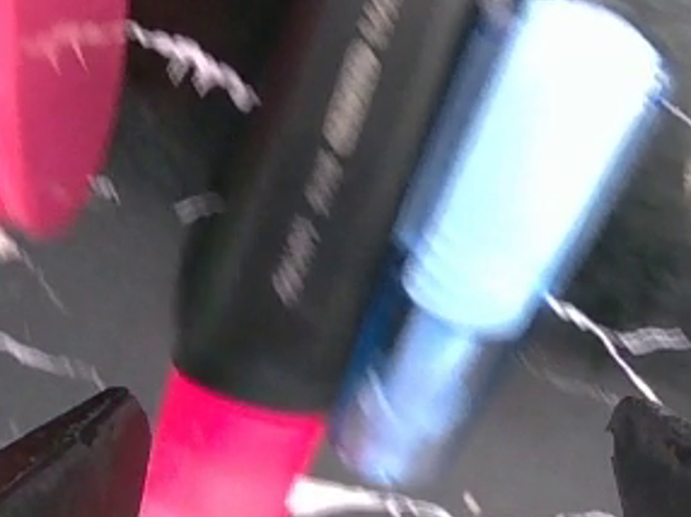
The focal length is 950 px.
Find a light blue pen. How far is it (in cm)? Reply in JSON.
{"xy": [561, 90], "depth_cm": 12.6}
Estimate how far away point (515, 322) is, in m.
0.146
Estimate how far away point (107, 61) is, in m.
0.131
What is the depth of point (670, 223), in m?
0.148
